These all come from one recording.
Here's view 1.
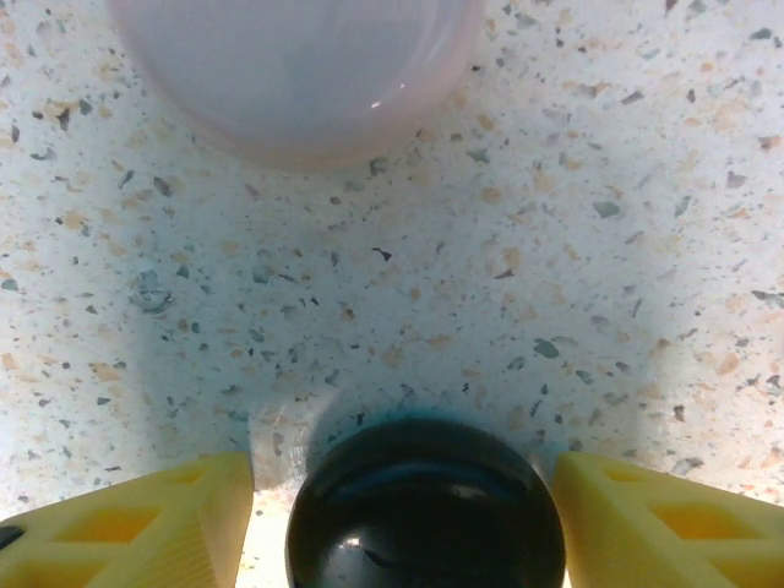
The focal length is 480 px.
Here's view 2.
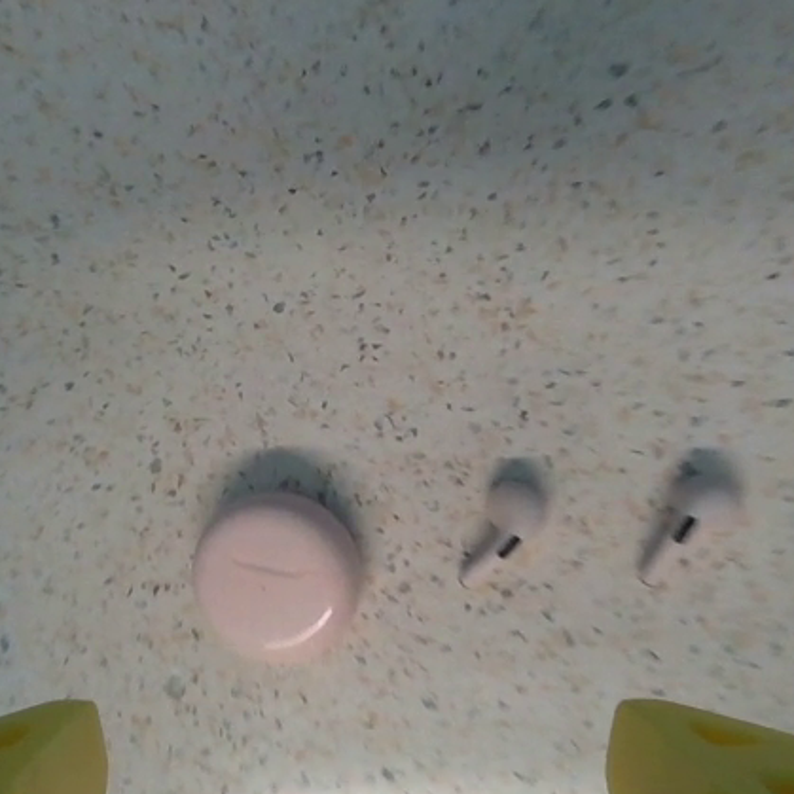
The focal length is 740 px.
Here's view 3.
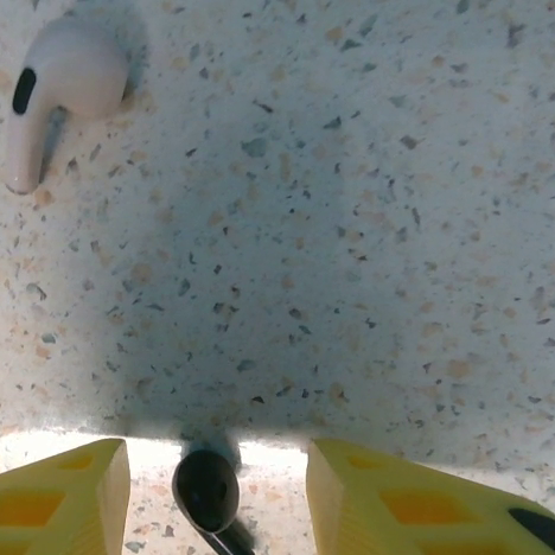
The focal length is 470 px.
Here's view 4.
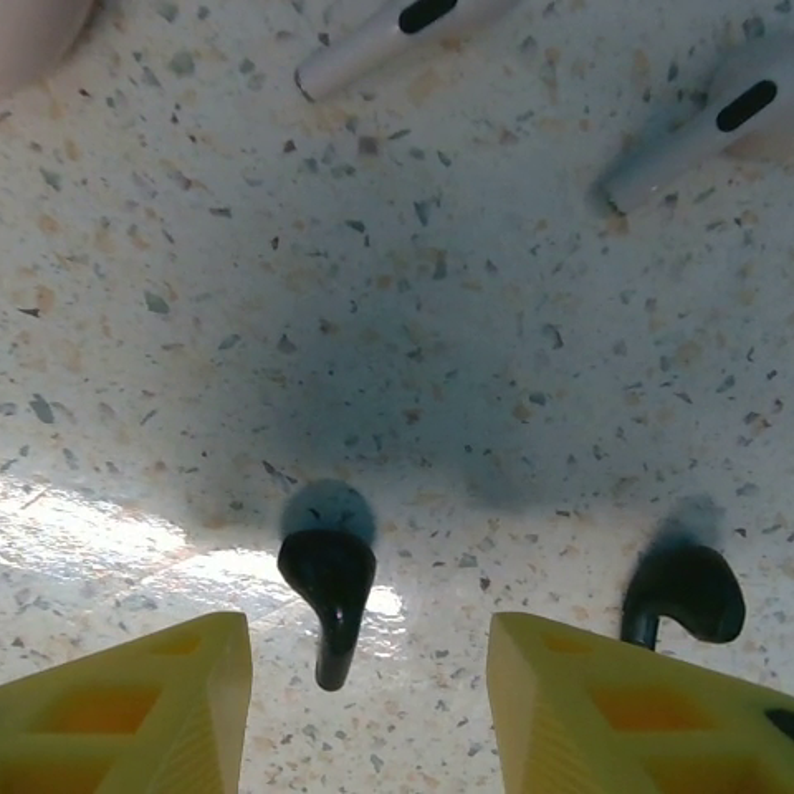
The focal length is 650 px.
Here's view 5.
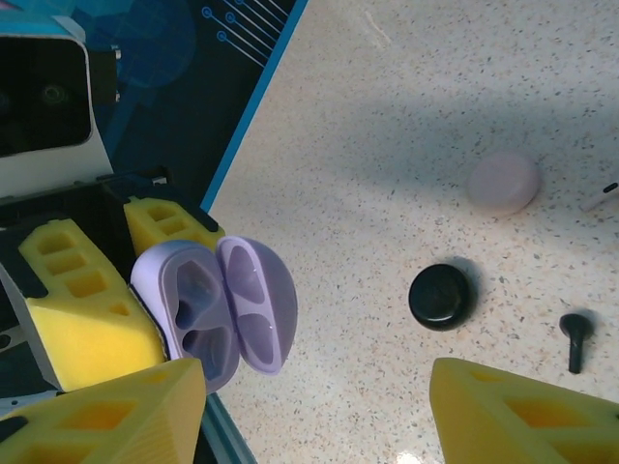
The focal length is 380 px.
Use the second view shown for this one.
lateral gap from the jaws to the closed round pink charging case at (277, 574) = left by 2.0 centimeters
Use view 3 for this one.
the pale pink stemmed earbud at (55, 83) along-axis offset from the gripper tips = 1.4 centimeters
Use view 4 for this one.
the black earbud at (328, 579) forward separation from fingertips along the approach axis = 1.4 centimeters
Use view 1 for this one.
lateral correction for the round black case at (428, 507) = right by 0.4 centimeters
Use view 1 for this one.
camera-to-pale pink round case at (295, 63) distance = 5.9 centimeters
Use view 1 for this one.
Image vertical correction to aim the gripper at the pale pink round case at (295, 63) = up
